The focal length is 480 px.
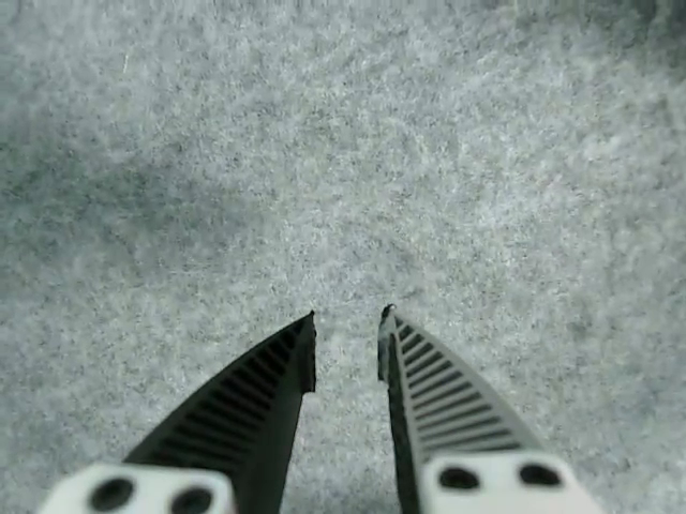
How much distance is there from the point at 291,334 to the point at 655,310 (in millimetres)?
137

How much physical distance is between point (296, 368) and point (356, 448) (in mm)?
102

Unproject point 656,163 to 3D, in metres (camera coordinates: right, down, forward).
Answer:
(0.106, -0.032, 0.164)

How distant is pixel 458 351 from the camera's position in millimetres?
188

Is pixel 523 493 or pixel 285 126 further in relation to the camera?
pixel 285 126

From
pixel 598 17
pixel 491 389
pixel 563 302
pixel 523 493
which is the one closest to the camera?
pixel 523 493

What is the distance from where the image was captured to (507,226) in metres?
0.174

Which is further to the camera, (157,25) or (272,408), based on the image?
(157,25)

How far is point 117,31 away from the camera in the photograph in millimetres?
168

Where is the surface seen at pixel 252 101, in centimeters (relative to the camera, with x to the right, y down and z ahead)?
(-3.1, -5.5, 17.0)

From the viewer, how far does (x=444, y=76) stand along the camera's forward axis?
16.2 centimetres

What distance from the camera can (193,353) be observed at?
198 millimetres

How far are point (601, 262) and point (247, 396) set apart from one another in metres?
0.137

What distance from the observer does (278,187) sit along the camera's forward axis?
177mm

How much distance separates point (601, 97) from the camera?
0.160 m

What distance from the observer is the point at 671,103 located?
15.9 cm

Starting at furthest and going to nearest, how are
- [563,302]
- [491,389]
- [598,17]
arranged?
[563,302]
[598,17]
[491,389]

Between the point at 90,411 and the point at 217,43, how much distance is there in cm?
16.0

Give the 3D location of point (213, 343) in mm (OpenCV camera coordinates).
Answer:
(-52, 35, 195)

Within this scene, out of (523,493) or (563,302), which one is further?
(563,302)

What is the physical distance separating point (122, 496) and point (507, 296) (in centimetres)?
14.5

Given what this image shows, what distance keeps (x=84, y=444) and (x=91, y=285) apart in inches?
2.99

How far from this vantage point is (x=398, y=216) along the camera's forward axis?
17.6 centimetres
